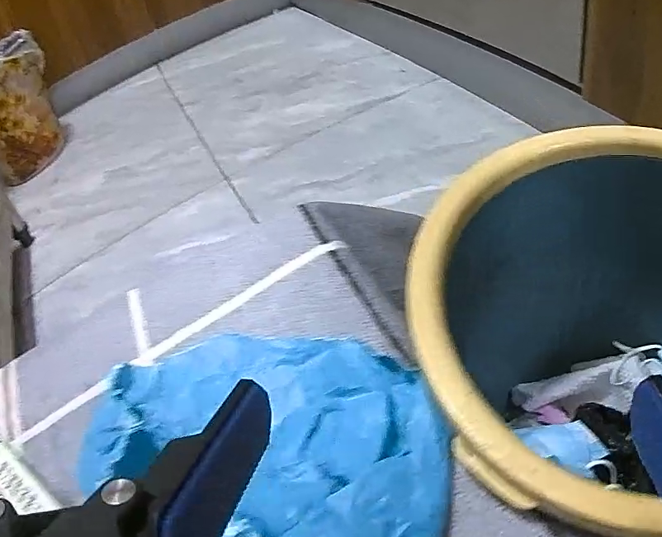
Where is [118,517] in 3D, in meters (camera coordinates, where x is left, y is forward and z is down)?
(0.036, 0.070, 0.039)

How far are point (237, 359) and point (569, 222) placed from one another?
233mm

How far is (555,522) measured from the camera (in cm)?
17.1

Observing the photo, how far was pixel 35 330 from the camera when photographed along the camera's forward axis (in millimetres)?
694

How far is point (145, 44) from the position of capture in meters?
1.267

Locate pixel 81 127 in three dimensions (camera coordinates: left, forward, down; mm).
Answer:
(659, 1159, -344)

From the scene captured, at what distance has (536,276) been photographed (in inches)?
13.58

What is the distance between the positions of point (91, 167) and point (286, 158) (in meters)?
0.485

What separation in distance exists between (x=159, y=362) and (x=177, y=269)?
2.89 inches

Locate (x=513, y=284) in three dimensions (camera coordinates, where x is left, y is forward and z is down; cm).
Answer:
(-12.6, 33.7, 1.1)

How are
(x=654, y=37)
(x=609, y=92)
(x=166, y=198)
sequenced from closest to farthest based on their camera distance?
(x=654, y=37), (x=609, y=92), (x=166, y=198)

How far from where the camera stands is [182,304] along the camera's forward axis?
31.6 centimetres

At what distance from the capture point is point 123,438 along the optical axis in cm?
22.0

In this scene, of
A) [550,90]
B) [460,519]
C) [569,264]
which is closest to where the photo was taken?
[460,519]

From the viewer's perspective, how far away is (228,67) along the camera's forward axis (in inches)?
46.08

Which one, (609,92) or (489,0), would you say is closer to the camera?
(609,92)

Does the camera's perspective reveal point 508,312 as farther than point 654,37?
No

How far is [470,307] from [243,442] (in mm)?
216

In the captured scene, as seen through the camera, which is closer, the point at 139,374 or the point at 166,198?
the point at 139,374

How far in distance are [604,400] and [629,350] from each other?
55mm

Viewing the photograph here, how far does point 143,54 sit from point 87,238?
0.723m

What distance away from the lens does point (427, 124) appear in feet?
2.635

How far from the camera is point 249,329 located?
289 millimetres
